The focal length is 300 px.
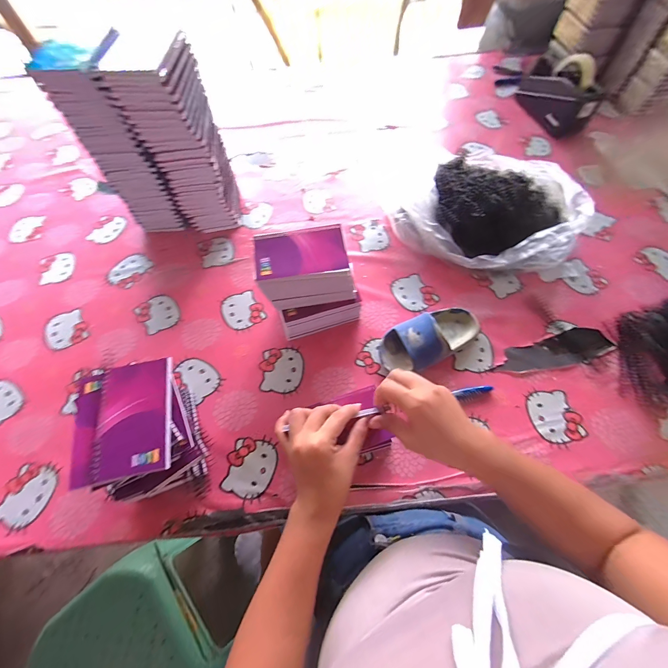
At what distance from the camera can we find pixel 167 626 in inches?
22.71

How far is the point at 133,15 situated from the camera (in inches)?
44.76

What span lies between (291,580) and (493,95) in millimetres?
1196

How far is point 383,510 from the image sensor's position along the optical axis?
0.41 metres

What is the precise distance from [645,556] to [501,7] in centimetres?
155.1

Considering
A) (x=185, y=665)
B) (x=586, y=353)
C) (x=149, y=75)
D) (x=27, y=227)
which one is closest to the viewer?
(x=149, y=75)

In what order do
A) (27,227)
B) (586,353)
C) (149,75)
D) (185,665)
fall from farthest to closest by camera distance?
(27,227)
(185,665)
(586,353)
(149,75)

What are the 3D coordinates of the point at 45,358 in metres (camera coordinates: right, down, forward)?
(-0.500, 0.043, 0.526)

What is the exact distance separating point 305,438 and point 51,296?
0.60 metres

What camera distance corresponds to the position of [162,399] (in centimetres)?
36.6

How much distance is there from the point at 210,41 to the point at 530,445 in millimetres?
1812

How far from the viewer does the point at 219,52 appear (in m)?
1.30

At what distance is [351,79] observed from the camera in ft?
5.00

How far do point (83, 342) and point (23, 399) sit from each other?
0.12 m

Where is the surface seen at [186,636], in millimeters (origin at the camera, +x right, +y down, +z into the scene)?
(-281, 577, 579)

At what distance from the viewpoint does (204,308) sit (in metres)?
0.56

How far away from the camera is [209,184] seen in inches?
22.33

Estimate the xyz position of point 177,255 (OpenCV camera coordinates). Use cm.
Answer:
(-32.0, -16.1, 62.1)

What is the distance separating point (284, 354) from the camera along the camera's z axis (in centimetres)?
52.0

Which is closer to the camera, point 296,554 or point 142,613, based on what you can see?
point 296,554

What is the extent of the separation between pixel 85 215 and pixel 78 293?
0.21 metres

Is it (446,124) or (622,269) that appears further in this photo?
(446,124)

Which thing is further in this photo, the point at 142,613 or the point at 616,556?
the point at 142,613
